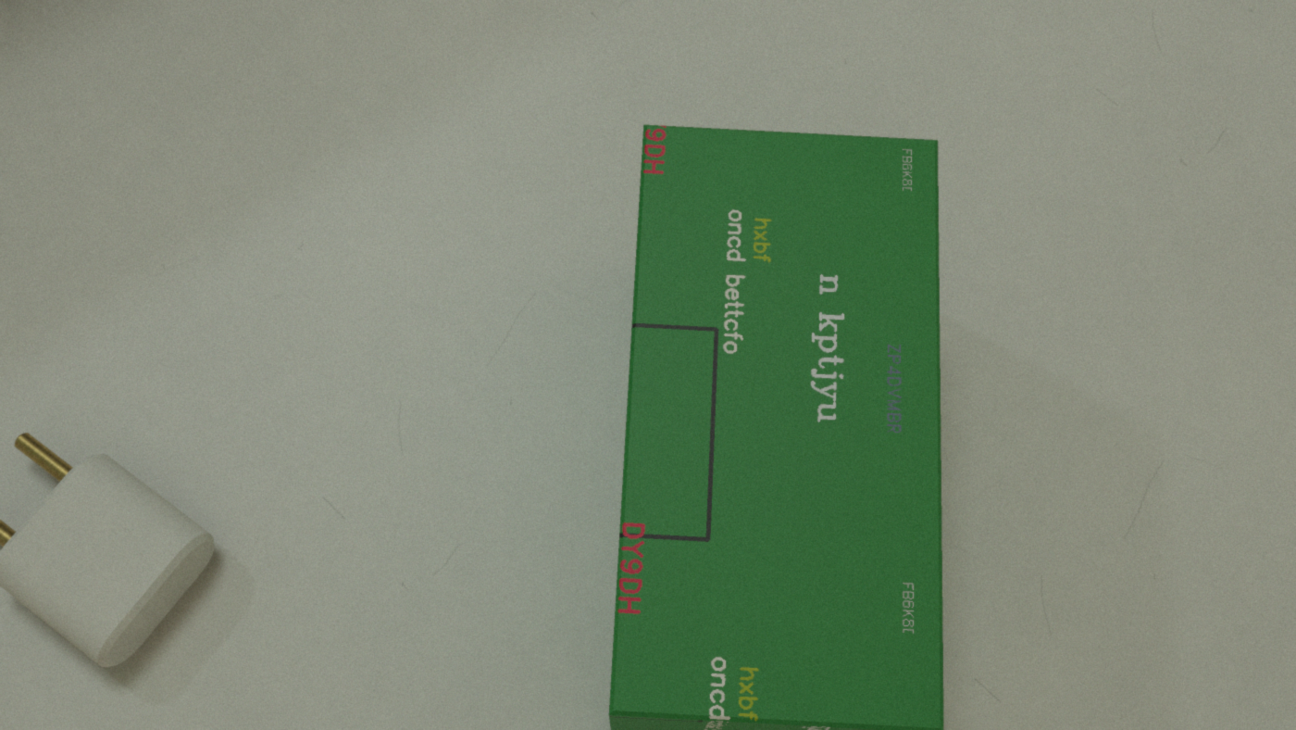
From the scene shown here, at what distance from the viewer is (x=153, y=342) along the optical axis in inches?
14.61

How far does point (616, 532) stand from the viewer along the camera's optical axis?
0.36m

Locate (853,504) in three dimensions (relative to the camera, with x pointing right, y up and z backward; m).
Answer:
(0.038, -0.026, -0.281)

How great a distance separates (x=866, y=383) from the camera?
289 millimetres

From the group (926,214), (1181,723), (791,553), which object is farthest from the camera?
(1181,723)

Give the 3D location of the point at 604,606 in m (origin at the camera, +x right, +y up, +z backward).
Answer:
(-0.010, -0.057, -0.352)

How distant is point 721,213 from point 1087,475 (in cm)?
12.5

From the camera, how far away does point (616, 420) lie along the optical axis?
0.37m

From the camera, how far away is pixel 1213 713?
34.6cm

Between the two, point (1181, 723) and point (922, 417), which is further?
point (1181, 723)

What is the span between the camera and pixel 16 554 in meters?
0.34

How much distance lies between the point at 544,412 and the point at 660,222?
83mm

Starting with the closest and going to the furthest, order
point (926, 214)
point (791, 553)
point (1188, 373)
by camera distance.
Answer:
1. point (791, 553)
2. point (926, 214)
3. point (1188, 373)

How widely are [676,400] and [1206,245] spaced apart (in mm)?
171

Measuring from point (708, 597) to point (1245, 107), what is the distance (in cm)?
21.9

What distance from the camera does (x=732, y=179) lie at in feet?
0.99

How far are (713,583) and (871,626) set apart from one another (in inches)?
1.18

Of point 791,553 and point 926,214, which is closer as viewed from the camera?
point 791,553

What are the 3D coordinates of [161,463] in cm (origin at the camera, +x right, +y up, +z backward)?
(-11.7, -2.4, -36.1)

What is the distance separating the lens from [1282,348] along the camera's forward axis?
37.4cm

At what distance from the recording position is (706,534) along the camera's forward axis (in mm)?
279

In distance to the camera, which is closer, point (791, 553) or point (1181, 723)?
point (791, 553)

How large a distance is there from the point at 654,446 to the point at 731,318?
0.099 feet
